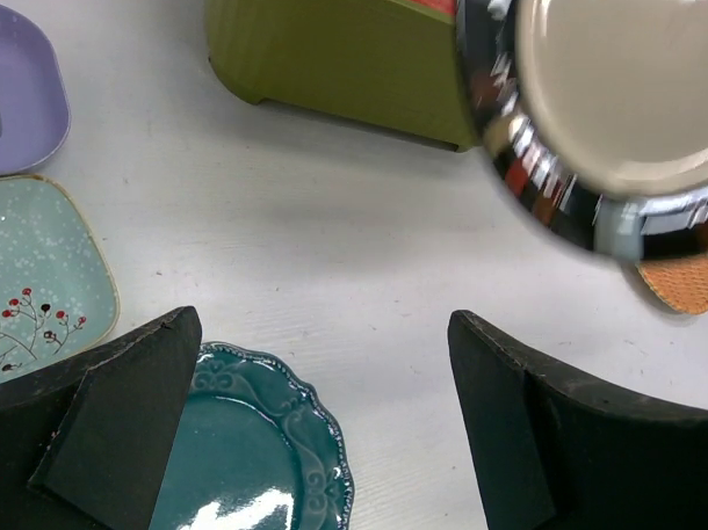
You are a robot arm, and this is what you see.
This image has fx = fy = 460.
**What distance separates the point at [673, 378] from the camera?**
Somewhere near 57.2cm.

**At which pixel can you see a teal plate, and how far away, in centimeters?**
[254, 460], 32.4cm

**depth from camera for the point at [352, 418]**
Roughly 37.4cm.

